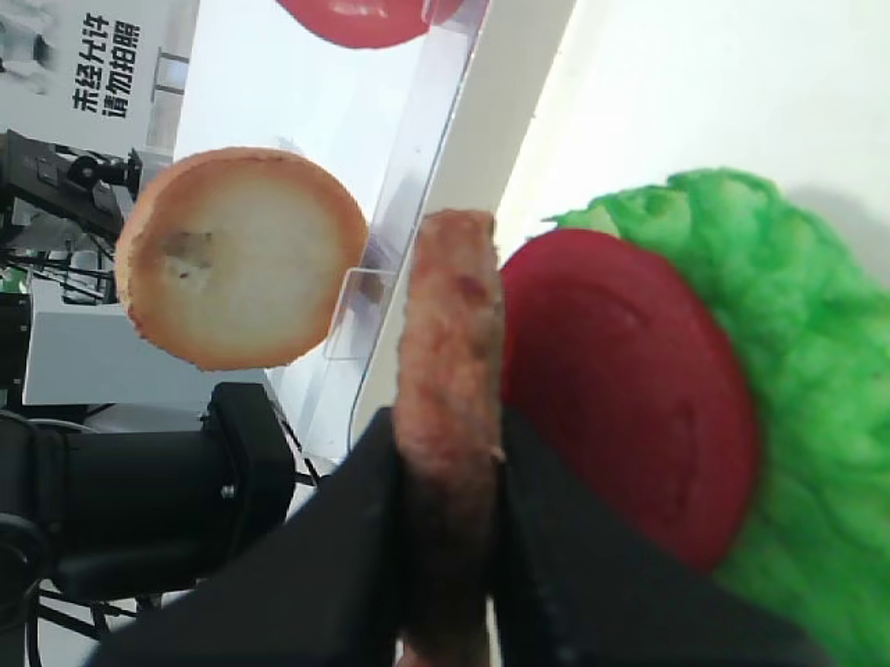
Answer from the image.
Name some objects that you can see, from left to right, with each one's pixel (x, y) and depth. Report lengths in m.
- white sign: [81, 74], 2.041 m
- bread bun: [230, 259], 0.258 m
- clear plastic holder: [333, 388], 0.335 m
- dark red round slice: [613, 360], 0.142 m
- green lettuce leaf: [808, 328], 0.119 m

